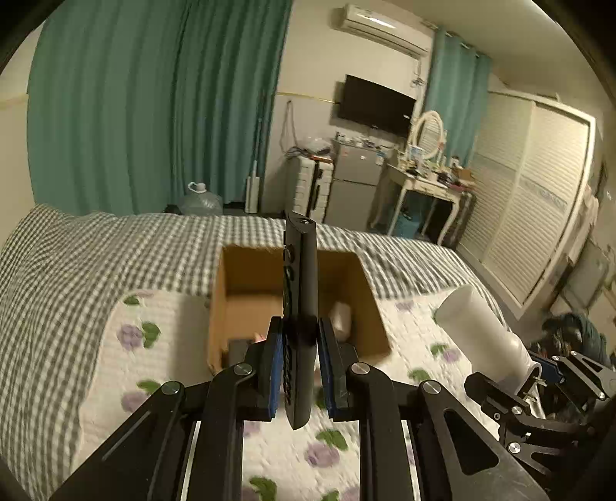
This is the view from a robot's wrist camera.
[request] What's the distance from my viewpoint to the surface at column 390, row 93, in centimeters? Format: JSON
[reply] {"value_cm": 163.2}
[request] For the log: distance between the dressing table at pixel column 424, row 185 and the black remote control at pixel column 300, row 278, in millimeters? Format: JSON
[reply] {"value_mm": 2115}
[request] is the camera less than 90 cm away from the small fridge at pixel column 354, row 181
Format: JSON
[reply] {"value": false}
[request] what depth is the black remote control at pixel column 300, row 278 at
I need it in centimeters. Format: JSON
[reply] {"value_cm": 10.7}
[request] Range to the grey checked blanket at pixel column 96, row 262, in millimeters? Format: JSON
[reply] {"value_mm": 353}
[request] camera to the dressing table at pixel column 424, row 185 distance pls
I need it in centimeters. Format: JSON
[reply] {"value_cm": 178.4}
